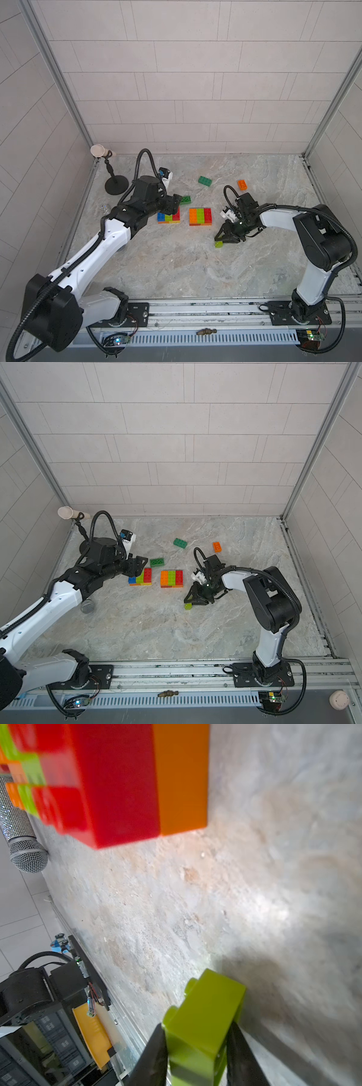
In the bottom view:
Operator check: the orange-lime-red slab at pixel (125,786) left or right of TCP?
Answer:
left
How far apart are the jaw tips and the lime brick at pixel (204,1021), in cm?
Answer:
2
